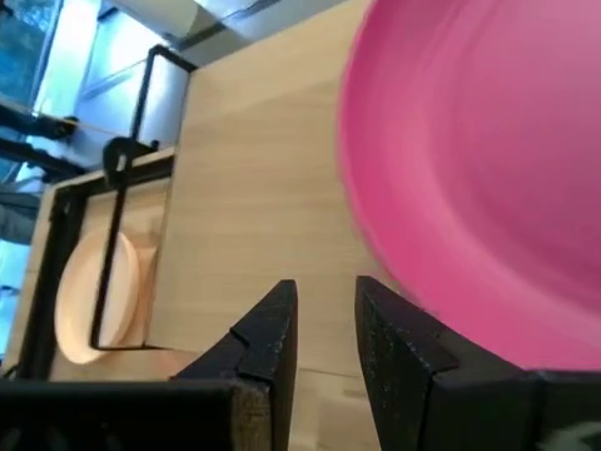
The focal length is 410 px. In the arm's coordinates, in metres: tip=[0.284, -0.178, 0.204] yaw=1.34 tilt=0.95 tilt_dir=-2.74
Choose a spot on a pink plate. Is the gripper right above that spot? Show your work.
Pink plate: pixel (511, 98)
Going straight down, the gripper lands at: (421, 319)
Gap right in the picture ≈ 0.047 m
Gap up in the picture ≈ 0.071 m
Picture right, in the arm's axes = (cos(yaw), sin(yaw)) = (cos(1.34), sin(1.34)) = (0.229, 0.973)
Picture up, in the arm's axes = (-sin(yaw), cos(yaw)) = (-0.973, 0.229)
Move = gap right × picture right + gap up × picture up = 0.047 × (0.229, 0.973) + 0.071 × (-0.973, 0.229) = (-0.058, 0.062) m
Target = tip + move = (0.284, -0.178) + (-0.058, 0.062) = (0.226, -0.116) m
Distance to move = √((-0.058)² + 0.062²) = 0.085 m
Lined up (within 0.02 m)? 0.085 ≥ 0.02, so no
